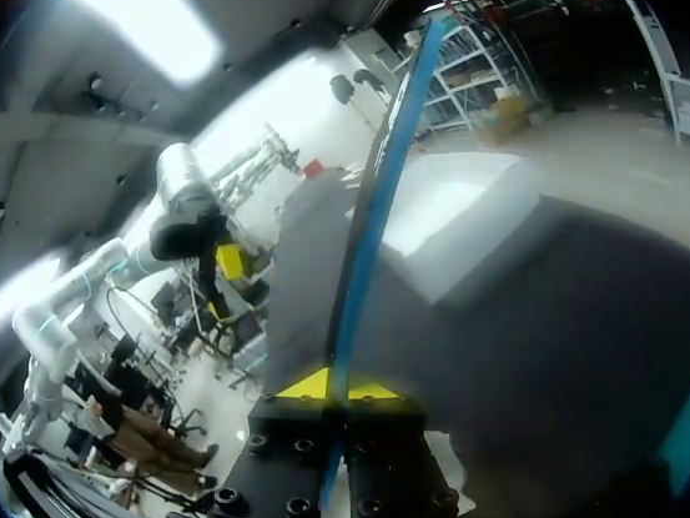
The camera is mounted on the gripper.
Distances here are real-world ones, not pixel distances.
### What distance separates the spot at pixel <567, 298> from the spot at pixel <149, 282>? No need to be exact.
5.5 meters

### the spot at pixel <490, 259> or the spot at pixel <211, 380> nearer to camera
The spot at pixel <490, 259>

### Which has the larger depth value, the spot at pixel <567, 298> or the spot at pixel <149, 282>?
The spot at pixel <149, 282>

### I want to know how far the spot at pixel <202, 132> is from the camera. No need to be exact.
3.7 meters

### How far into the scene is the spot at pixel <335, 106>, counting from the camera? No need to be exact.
4.1 meters

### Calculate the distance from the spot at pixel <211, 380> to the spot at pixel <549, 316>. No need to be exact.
3.3 meters

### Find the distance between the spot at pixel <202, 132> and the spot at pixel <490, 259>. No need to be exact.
4.8 meters

